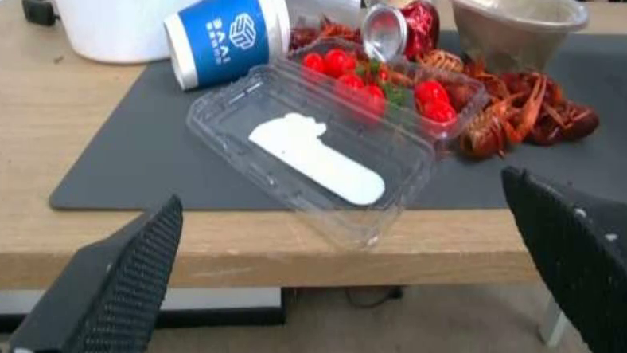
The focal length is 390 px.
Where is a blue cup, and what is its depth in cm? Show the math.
Pixel: (228, 33)
Opposite edges: (171, 63), (285, 4)
Size in pixels = sqrt((285 - 171)^2 + (63 - 4)^2) = 128 px
Actual size: about 12.4 cm
Depth = focal length * actual size / size in pixels = 390 * 12.4 / 128 = 37.8 cm
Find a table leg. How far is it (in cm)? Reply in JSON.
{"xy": [550, 324], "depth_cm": 110.5}
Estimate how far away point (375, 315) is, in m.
1.166
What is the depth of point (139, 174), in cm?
27.7
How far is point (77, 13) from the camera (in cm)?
41.9
